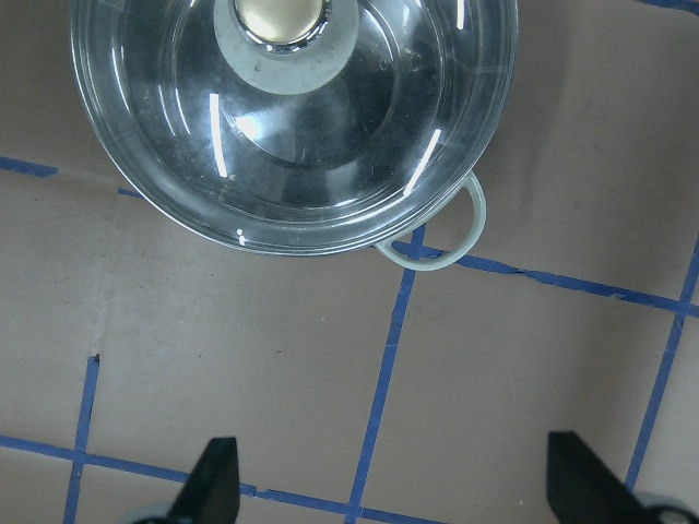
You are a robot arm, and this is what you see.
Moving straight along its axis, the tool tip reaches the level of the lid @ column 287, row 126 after 23 cm.
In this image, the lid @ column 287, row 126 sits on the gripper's left.
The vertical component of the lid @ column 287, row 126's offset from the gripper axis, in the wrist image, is 14 cm up.
